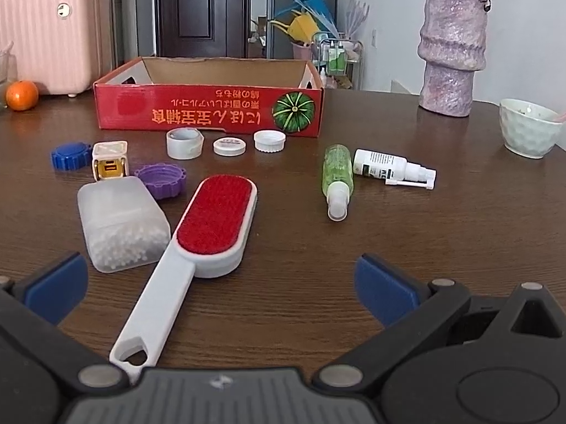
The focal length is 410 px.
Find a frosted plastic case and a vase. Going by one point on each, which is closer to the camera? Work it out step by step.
Frosted plastic case: at (128, 232), depth: about 30.4 cm
Vase: at (455, 26), depth: about 61.1 cm
Comparison: 30.4 < 61.1
Closer: frosted plastic case
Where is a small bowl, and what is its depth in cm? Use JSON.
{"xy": [528, 128], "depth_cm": 48.2}
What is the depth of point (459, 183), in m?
0.437
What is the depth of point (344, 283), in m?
0.291
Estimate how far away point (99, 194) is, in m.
0.336
